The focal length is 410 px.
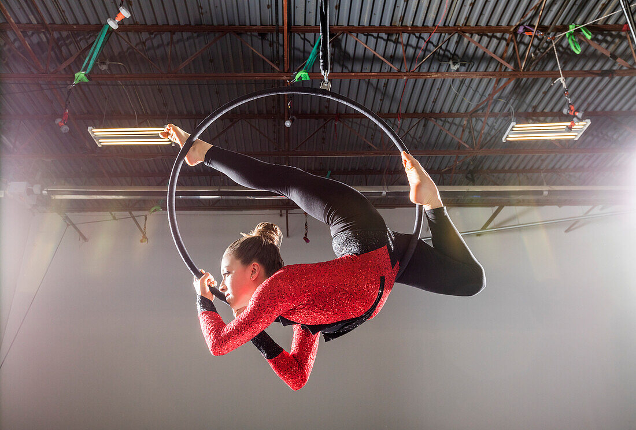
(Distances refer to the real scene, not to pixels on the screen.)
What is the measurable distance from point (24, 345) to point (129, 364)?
2.03 meters

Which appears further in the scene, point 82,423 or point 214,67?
point 82,423

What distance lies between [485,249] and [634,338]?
10.3ft

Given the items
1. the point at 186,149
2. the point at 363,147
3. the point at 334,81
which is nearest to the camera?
the point at 186,149

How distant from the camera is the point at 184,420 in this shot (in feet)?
23.6

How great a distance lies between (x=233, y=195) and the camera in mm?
5793

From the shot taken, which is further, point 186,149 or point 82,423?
point 82,423

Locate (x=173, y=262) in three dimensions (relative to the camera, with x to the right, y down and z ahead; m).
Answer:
(-2.92, 0.95, 8.31)

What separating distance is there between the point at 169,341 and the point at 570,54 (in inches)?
311

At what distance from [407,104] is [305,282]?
536 centimetres

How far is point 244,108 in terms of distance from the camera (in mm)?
6293

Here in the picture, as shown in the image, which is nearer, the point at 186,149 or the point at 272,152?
the point at 186,149

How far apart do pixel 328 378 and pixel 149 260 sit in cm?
422

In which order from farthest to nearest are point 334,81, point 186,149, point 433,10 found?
1. point 334,81
2. point 433,10
3. point 186,149

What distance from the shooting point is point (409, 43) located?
5230 millimetres

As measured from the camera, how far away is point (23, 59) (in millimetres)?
5270

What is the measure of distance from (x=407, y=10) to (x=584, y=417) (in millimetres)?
7604

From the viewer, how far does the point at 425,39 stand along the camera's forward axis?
5.18 m

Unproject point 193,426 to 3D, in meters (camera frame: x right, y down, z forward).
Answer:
(-2.17, 3.69, 7.19)

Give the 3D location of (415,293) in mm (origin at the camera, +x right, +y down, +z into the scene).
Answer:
(1936, 1557, 8188)

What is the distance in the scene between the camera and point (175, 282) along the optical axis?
8.15 m

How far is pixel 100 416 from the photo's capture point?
726 cm

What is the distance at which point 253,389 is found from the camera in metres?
7.42
